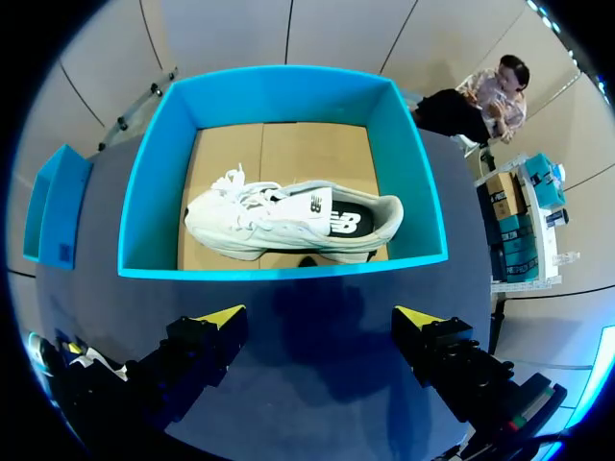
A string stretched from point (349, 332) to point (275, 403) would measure 18.5 centimeters.
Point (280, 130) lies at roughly 34.4 centimeters from the camera.
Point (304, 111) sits 32.7 centimeters from the camera.
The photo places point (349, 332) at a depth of 29.8 centimeters.
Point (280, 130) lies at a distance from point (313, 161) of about 9.6 centimeters.
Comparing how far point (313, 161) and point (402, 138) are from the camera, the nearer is point (402, 138).
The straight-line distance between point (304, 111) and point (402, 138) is 18.8 centimeters.
